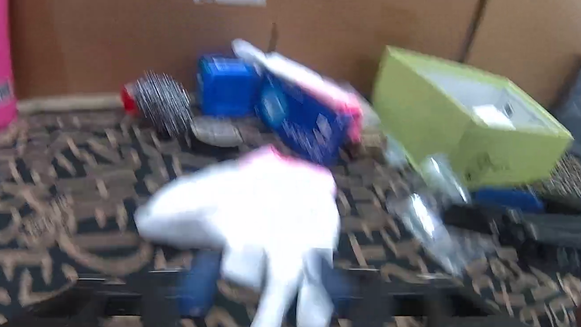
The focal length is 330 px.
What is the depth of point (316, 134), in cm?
29.0
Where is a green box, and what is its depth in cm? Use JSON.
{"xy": [436, 106], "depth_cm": 29.8}
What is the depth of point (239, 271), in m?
0.187
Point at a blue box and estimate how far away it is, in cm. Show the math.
Pixel: (229, 84)
Endpoints: (197, 84), (259, 89)
Size in pixels = √((259 - 197)² + (89 - 84)²) = 62 px
True size ≈ 6.6 cm
Depth = focal length · true size / size in pixels = 330 · 6.6 / 62 = 35.1 cm
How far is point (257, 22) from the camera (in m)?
0.352
